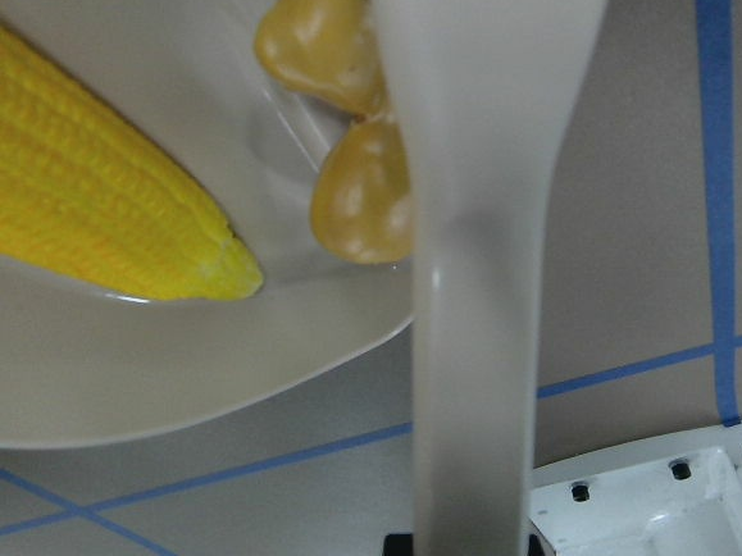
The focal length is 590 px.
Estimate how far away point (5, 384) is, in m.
0.192
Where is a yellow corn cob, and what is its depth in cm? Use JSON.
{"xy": [98, 206], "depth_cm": 15.2}
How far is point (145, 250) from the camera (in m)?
0.167
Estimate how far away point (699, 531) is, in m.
0.384
